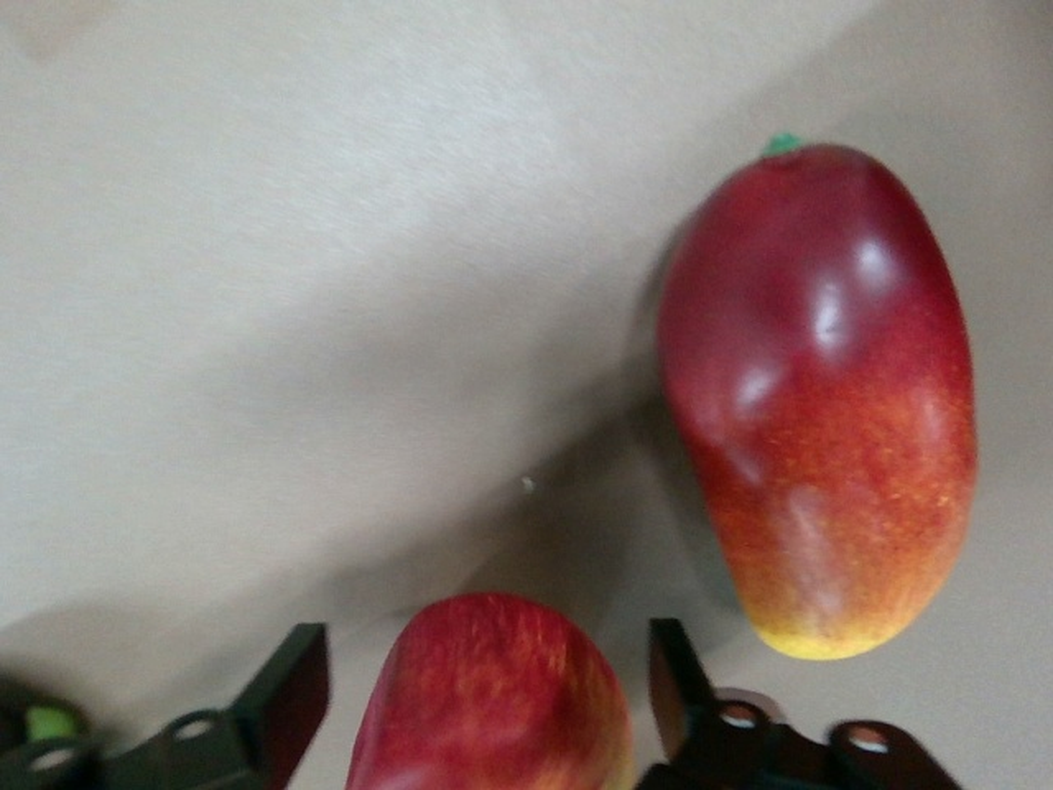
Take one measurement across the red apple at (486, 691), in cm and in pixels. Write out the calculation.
Physical size ≈ 5.8 cm
Endpoints: (374, 691), (621, 691)
Size in pixels = 621 - 374 = 247 px
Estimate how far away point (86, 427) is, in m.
0.166
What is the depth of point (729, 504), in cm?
14.0
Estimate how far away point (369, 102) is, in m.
0.152
